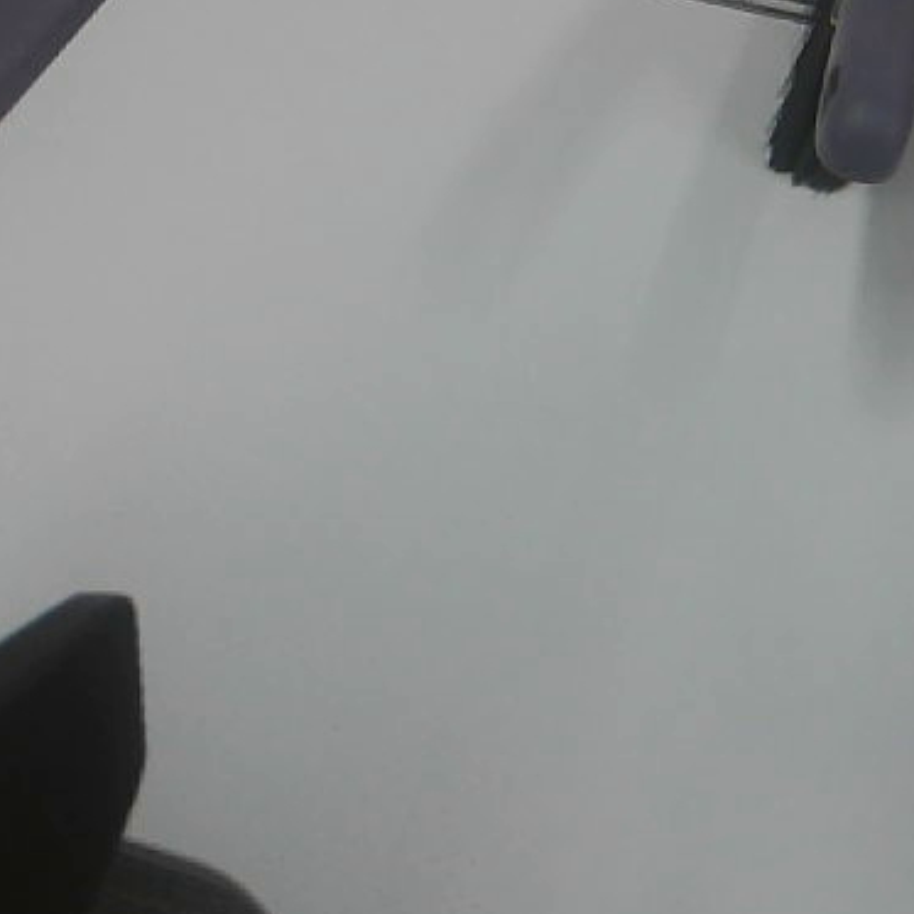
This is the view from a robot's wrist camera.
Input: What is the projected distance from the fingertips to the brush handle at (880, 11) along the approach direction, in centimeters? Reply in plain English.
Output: The approach-axis offset between the TCP and the brush handle at (880, 11) is 29.6 centimeters.
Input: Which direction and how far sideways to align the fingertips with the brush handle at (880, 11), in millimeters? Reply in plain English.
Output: With respect to the gripper tips, the lateral displacement of the brush handle at (880, 11) is 101 millimeters right.
